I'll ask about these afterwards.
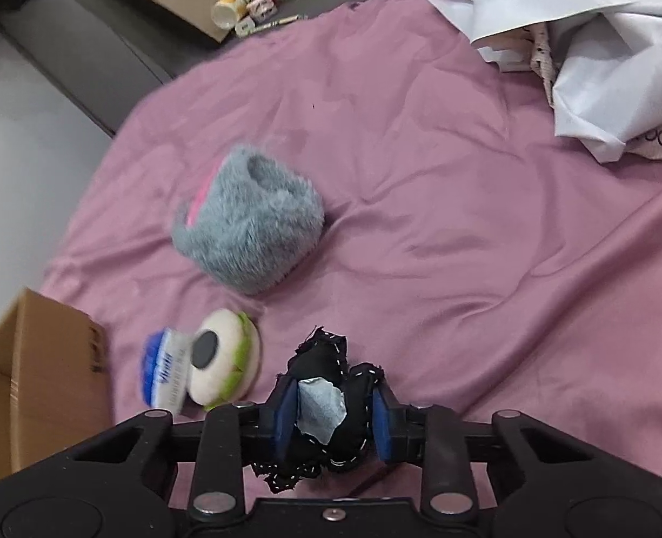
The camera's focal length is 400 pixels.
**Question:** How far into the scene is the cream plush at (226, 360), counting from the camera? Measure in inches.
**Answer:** About 8.6 inches.

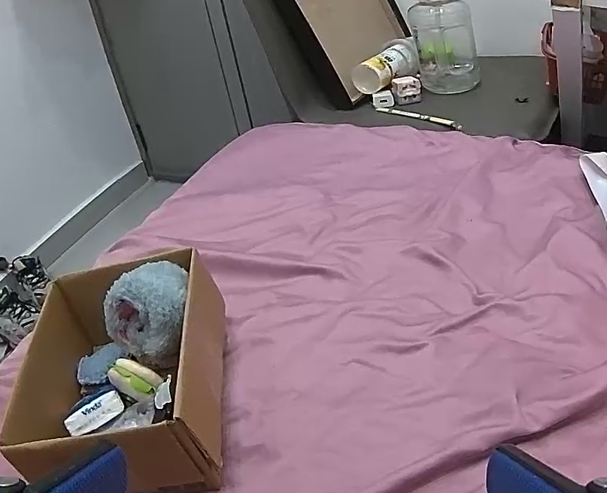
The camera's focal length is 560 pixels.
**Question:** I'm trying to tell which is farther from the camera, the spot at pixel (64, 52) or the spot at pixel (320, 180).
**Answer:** The spot at pixel (64, 52).

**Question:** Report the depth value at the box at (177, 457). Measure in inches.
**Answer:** About 14.5 inches.

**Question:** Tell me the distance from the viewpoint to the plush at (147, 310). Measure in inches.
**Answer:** About 18.0 inches.

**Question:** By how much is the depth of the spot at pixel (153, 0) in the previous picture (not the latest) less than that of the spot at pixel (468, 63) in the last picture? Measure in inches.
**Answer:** 16.4 inches.

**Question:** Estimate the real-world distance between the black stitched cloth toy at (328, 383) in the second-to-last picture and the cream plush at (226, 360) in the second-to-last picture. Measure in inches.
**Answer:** About 3.9 inches.

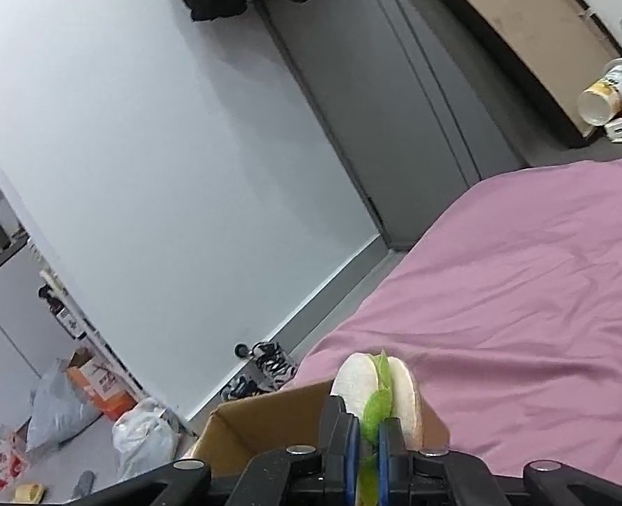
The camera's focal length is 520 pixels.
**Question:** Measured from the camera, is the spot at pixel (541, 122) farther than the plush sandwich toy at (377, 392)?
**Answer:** Yes.

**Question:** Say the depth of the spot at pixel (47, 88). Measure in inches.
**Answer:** About 47.1 inches.

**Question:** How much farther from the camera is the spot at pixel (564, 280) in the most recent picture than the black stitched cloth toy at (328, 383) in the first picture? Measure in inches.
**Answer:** 11.1 inches.

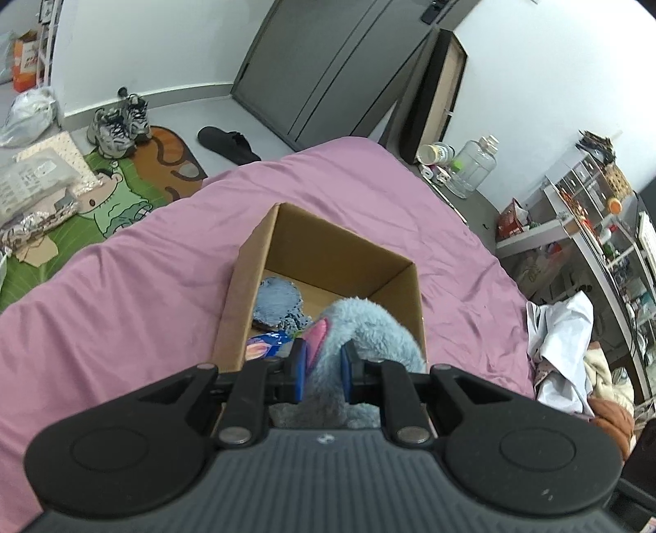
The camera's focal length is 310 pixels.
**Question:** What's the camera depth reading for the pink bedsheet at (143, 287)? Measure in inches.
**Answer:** About 9.4 inches.

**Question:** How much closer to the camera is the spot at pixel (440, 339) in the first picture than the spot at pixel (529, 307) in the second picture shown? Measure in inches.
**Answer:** 11.3 inches.

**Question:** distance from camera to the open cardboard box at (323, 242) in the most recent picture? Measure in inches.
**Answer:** About 11.4 inches.

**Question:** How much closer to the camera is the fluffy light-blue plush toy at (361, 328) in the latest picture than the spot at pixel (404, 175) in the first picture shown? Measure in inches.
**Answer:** 3.8 inches.

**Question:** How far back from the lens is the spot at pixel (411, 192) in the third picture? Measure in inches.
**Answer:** About 63.0 inches.

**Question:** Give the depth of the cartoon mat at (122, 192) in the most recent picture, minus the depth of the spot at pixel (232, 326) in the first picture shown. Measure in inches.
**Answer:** 21.2 inches.

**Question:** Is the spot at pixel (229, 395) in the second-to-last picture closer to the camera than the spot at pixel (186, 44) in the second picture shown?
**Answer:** Yes.

